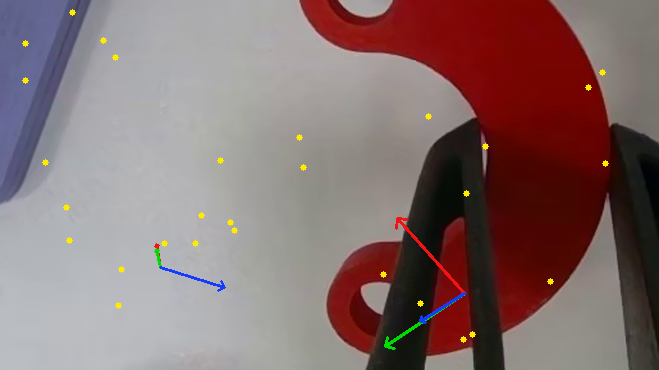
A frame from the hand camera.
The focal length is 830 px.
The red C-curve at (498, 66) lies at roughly 4.7 in from the camera.
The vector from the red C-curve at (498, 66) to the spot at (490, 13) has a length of 0.3 in.
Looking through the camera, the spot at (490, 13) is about 4.7 in away.
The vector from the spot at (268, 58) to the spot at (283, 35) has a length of 0.2 in.
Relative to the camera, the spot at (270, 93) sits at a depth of 6.8 in.
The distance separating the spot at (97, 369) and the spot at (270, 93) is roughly 2.6 in.
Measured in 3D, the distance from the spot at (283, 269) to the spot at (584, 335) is 2.5 in.
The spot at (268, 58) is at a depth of 6.8 in.
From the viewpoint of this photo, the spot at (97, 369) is 7.0 in away.
